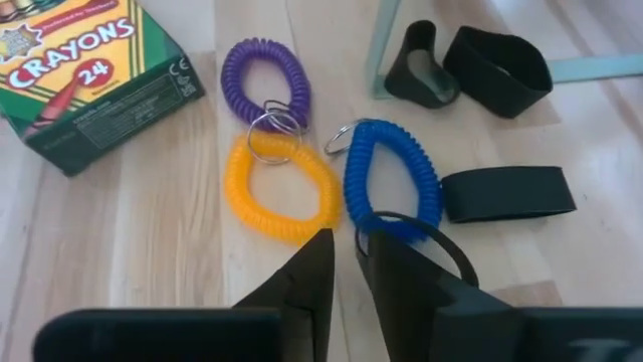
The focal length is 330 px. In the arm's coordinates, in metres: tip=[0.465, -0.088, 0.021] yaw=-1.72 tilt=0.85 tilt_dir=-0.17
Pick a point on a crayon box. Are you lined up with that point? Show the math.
Crayon box: at (98, 75)
Spot straight below the gripper: (347, 262)
Error right in the image: about -0.105 m
Error up in the image: about 0.070 m
Image right, in the arm's axes = (cos(yaw), sin(yaw)) = (cos(-1.72), sin(-1.72)) = (-0.149, -0.989)
Image up, in the arm's axes = (-sin(yaw), cos(yaw)) = (0.989, -0.149)
Move = error right * image right + error up * image up = -0.105 * (-0.149, -0.989) + 0.070 * (0.989, -0.149) = (0.085, 0.093) m
New position = tip + move = (0.465, -0.088) + (0.085, 0.093) = (0.550, 0.005) m
Distance to move = sqrt(0.085^2 + 0.093^2) = 0.126 m
Lined up (within 0.02 m)? 0.126 >= 0.02, so no
